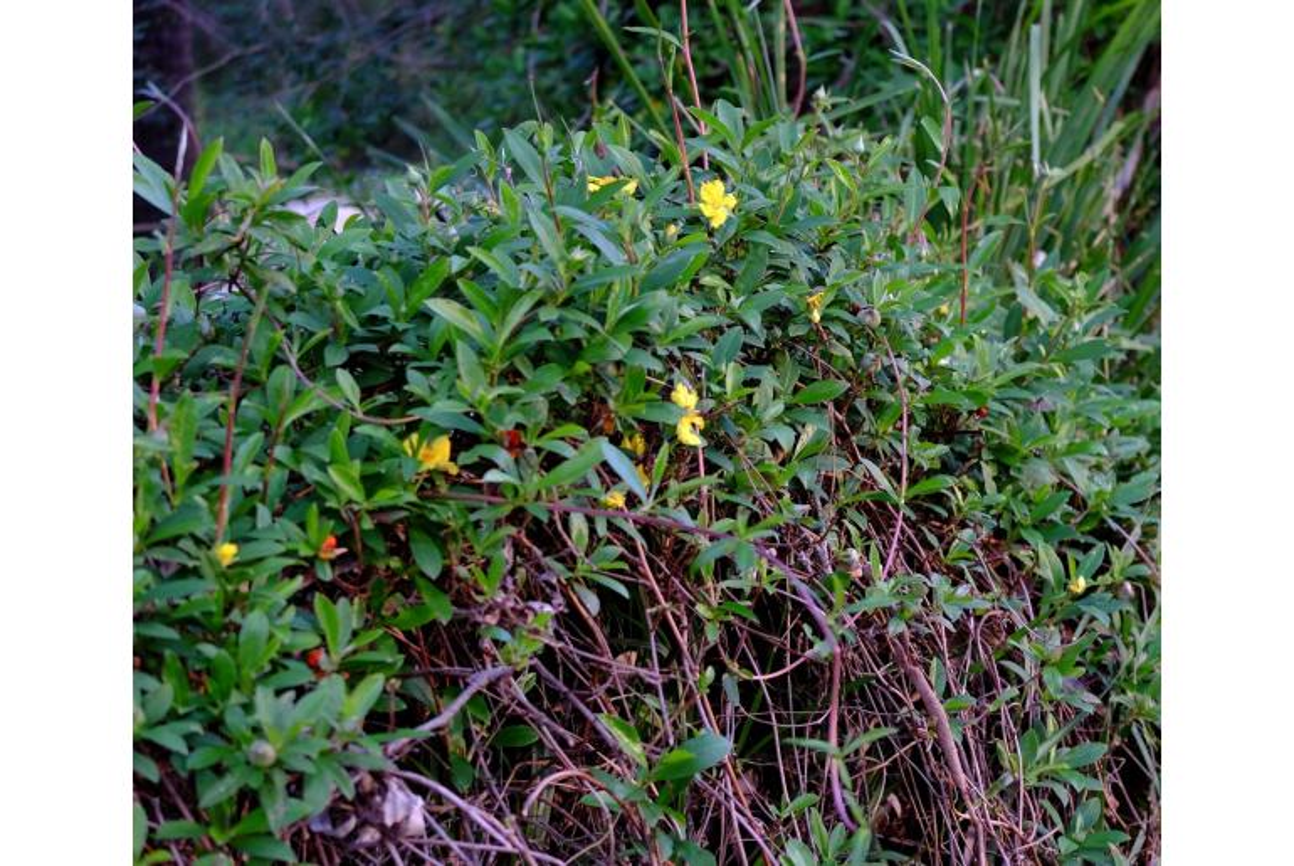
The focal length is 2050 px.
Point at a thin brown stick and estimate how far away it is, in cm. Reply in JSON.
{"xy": [676, 527], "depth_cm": 198.1}
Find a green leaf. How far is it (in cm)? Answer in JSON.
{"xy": [693, 757], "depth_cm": 193.5}
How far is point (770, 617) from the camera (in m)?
2.188
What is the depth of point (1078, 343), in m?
2.654
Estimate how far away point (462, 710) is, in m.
1.943
